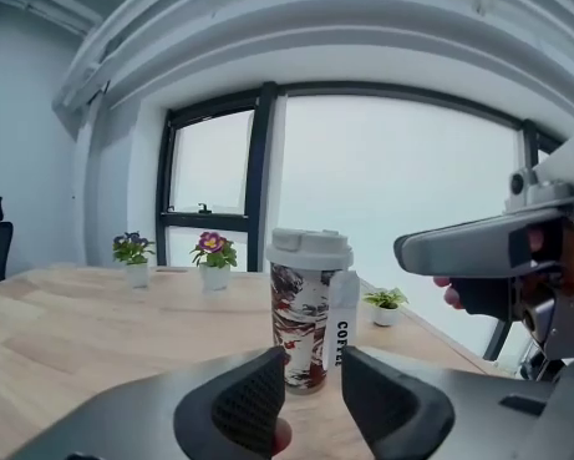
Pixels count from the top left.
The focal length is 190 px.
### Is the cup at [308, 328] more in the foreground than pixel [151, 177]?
yes

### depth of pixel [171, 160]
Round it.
The camera is 142 centimeters from pixel [171, 160].

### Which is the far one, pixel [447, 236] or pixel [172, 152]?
I think pixel [172, 152].

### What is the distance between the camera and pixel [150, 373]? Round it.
Somewhere near 18 centimeters.

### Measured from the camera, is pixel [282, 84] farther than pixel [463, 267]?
yes

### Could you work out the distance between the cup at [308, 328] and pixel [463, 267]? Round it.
About 13 centimeters apart.

